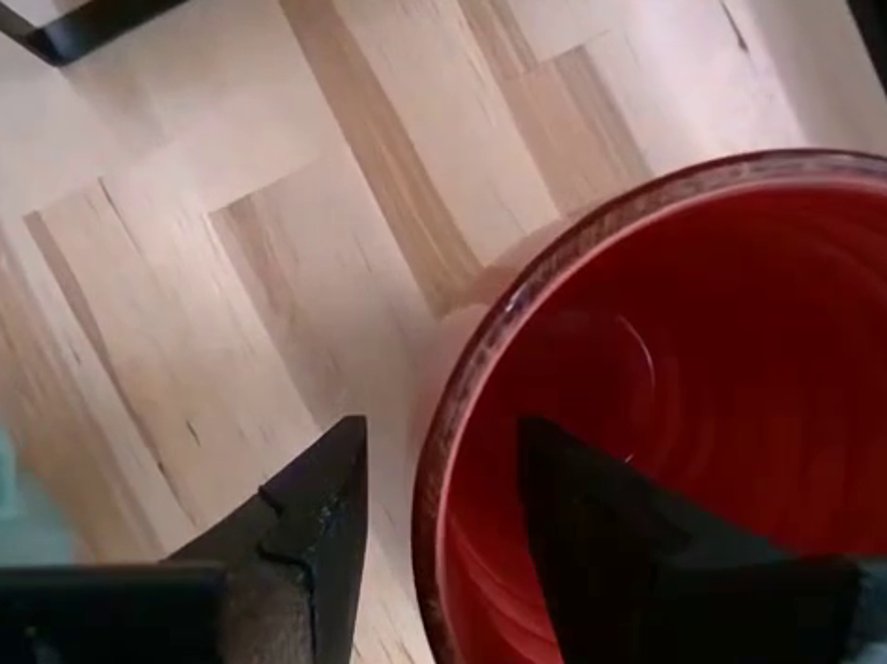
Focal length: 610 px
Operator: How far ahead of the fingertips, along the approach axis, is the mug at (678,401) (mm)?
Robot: 43 mm
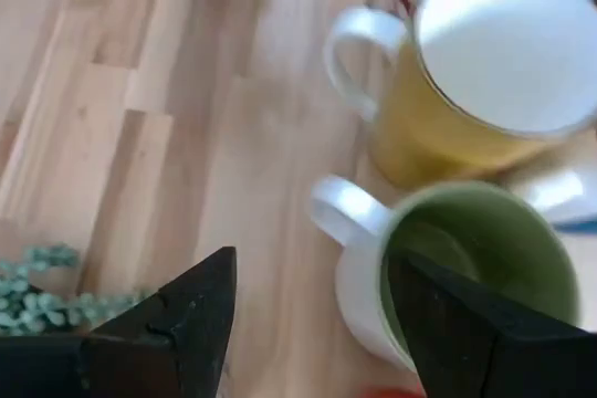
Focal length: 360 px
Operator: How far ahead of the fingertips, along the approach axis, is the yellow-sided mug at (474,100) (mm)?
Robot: 59 mm
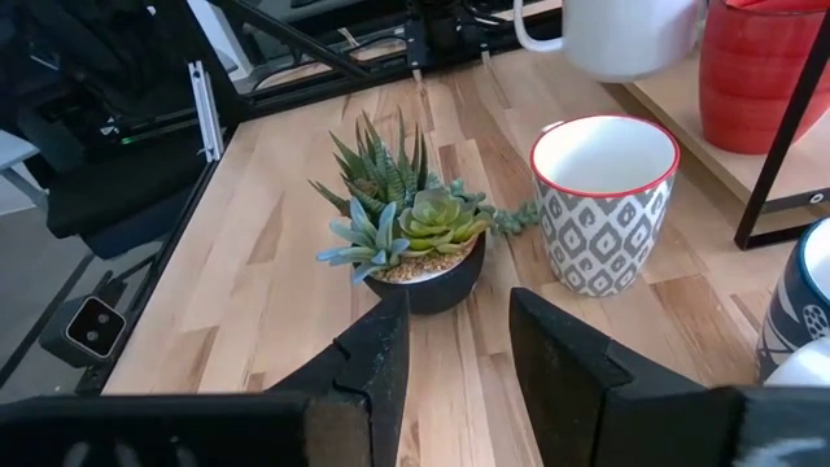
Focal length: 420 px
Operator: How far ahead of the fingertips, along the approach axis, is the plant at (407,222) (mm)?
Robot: 181 mm
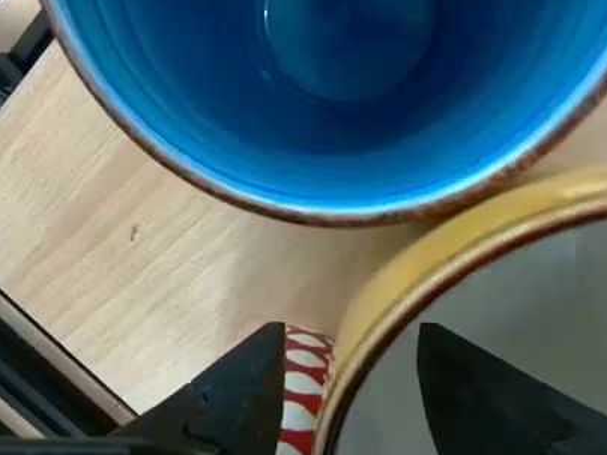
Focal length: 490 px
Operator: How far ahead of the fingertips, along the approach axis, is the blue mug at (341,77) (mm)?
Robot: 76 mm
